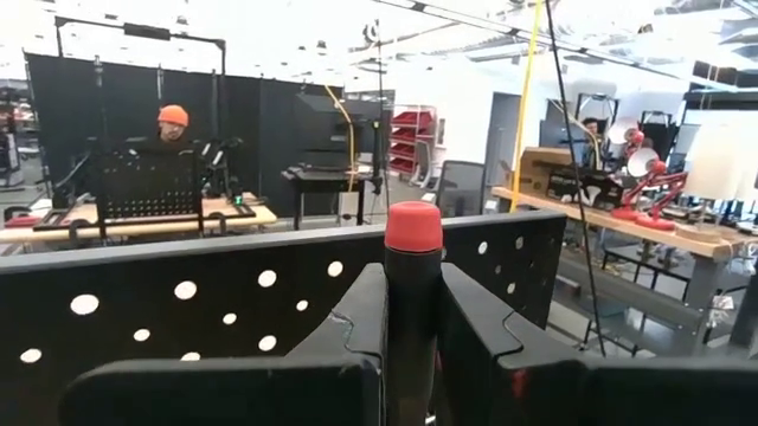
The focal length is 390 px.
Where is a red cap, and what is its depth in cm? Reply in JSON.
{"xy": [415, 219], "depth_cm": 9.6}
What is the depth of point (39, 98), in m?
2.99
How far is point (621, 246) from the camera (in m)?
2.40
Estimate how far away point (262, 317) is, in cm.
13.4
